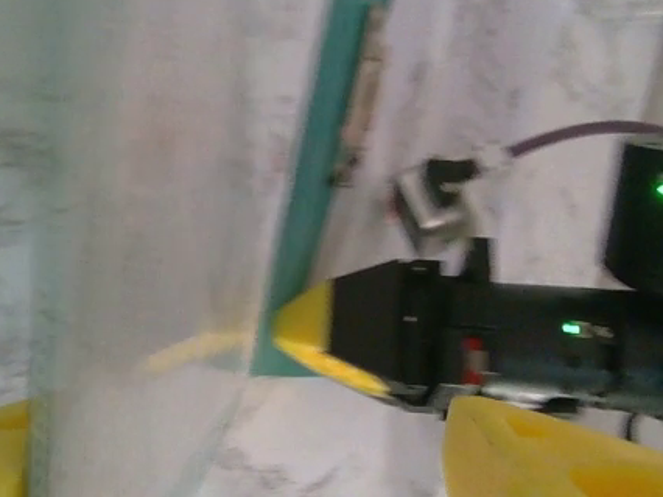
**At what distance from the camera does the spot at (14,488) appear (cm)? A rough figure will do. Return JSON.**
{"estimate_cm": 6}

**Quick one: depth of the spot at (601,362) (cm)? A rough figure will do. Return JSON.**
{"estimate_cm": 28}

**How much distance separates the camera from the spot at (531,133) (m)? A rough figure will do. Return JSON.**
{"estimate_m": 0.52}

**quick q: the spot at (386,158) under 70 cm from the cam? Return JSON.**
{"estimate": true}

